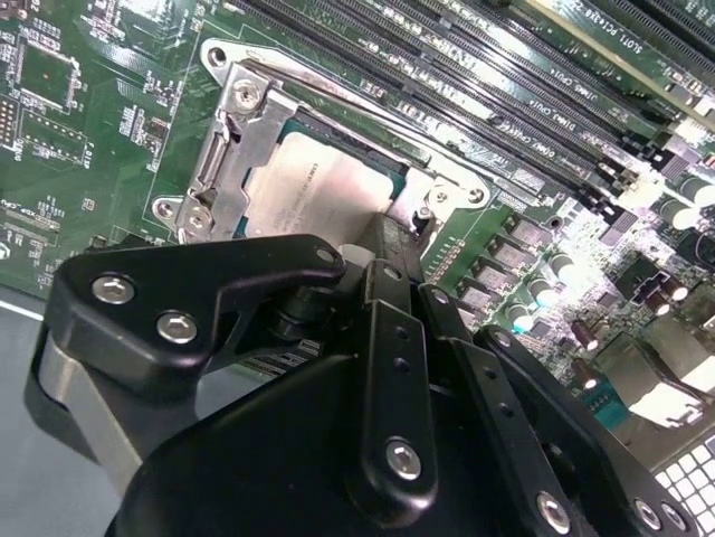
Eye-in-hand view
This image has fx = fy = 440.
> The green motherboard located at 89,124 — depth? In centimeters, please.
Around 14.4 centimeters.
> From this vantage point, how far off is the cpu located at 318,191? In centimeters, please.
Around 14.7 centimeters.
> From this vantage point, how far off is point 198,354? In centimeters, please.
Around 7.0 centimeters.
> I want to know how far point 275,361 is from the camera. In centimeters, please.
Around 19.6 centimeters.
